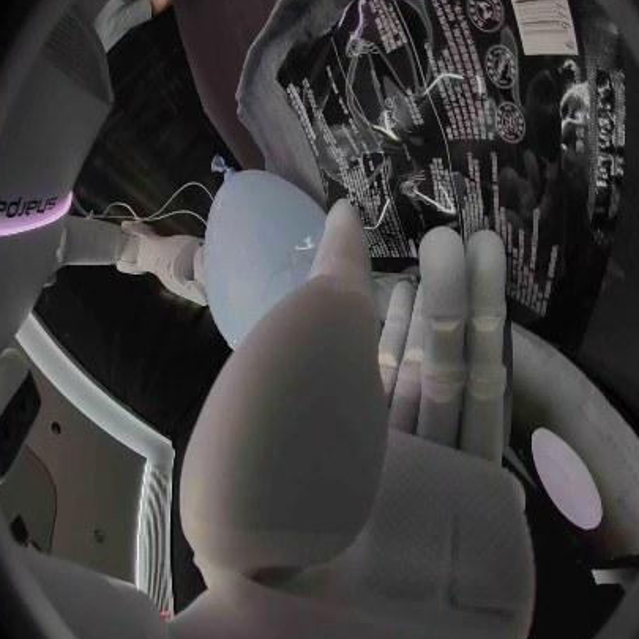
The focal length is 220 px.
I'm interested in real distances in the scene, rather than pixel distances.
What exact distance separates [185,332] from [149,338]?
0.253 m

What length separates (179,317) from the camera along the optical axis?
1199 mm

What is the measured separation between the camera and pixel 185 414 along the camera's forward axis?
1383 mm

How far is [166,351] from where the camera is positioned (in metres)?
1.218

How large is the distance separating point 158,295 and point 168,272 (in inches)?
36.49

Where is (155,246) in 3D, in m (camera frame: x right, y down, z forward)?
(-0.406, -0.141, 0.436)

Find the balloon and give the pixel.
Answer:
(265,243)

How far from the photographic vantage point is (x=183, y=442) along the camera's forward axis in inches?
51.35

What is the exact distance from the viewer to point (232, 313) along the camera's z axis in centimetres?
21.3

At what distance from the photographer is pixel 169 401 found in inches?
51.45

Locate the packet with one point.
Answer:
(463, 117)

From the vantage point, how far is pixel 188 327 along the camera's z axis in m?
1.247

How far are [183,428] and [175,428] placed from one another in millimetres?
77

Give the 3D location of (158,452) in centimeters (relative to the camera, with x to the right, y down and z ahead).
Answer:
(-118.0, 75.4, 120.6)

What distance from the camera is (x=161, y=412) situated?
1.298m

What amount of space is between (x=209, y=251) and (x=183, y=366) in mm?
1392
